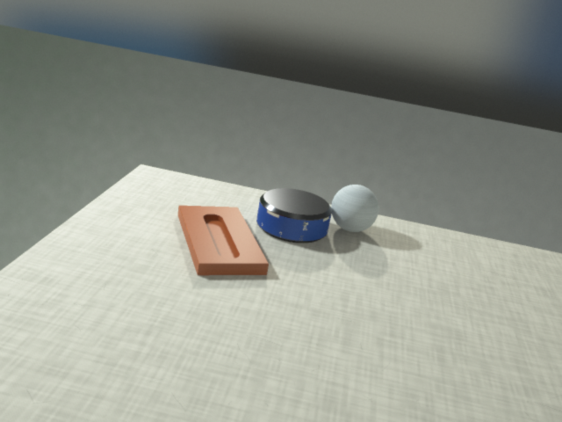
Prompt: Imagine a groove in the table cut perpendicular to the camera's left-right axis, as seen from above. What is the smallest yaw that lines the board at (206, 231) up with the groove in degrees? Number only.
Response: 20

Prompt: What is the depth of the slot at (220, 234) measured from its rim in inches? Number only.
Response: 0.3

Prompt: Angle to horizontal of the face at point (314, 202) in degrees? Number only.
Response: 0

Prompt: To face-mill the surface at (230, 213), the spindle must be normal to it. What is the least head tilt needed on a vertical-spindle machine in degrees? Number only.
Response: 0

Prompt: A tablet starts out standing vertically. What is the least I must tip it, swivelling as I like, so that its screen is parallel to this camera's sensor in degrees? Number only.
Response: 22

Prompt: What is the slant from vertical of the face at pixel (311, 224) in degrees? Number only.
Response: 1

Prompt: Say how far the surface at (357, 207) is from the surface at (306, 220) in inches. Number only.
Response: 2.8

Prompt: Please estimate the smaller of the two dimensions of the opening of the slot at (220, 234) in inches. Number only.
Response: 0.9

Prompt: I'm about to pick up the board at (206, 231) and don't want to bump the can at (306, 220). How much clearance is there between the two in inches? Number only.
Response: 0.7

